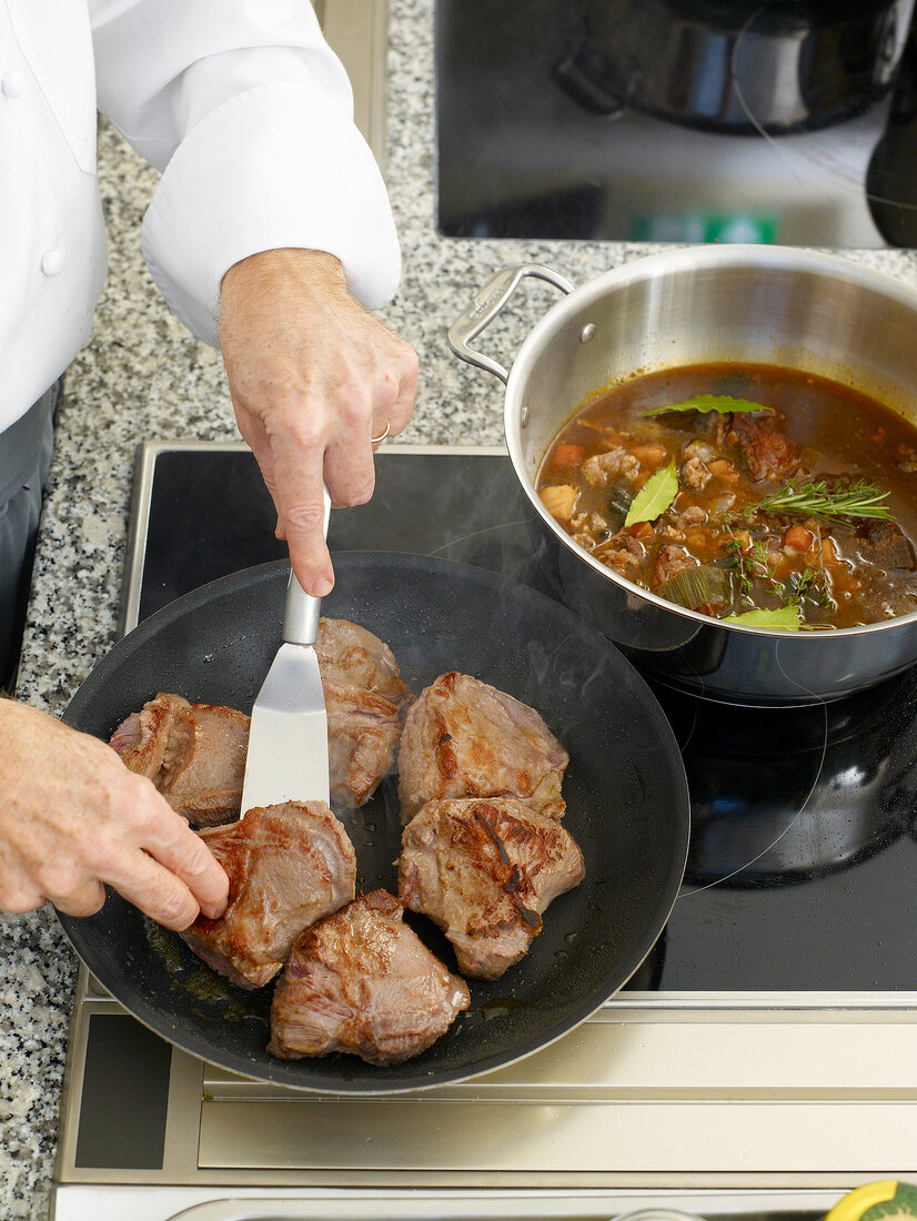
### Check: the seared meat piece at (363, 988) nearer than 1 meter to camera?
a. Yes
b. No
a

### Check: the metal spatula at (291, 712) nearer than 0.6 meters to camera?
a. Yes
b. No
b

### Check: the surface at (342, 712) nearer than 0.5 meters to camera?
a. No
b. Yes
a

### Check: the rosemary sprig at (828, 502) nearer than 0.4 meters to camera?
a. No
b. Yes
a

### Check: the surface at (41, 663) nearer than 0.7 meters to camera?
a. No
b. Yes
a

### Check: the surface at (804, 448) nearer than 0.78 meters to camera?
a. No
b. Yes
a

